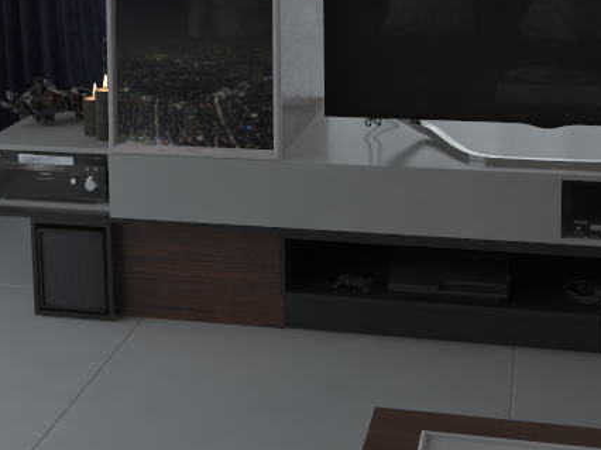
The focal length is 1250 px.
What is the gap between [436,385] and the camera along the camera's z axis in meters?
3.30

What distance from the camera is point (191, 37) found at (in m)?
3.42

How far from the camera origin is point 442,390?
3.27m

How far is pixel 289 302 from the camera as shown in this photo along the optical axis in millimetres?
3621

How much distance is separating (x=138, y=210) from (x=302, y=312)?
0.54 m

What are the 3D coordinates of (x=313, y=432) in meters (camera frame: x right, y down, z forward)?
(0.03, 0.48, 3.05)

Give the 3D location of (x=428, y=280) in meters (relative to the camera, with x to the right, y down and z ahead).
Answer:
(0.34, 0.14, 3.49)

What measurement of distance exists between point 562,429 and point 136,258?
167cm

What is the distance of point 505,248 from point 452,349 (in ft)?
1.07

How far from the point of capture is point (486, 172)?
3.35 m

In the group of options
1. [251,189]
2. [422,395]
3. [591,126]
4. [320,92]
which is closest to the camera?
[422,395]

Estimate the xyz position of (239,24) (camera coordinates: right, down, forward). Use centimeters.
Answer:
(-17, -55, 338)

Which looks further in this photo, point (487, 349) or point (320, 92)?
point (320, 92)

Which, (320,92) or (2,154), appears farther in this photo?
(320,92)

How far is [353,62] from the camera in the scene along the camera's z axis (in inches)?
139

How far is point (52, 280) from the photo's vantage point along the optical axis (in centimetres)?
369

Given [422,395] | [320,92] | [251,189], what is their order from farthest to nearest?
[320,92]
[251,189]
[422,395]

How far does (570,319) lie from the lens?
11.4ft

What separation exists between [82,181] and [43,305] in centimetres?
39

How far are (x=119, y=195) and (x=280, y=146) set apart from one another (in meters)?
0.50

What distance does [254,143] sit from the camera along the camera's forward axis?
11.3 ft

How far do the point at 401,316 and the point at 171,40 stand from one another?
996 mm

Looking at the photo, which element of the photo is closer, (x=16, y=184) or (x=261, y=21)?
(x=261, y=21)
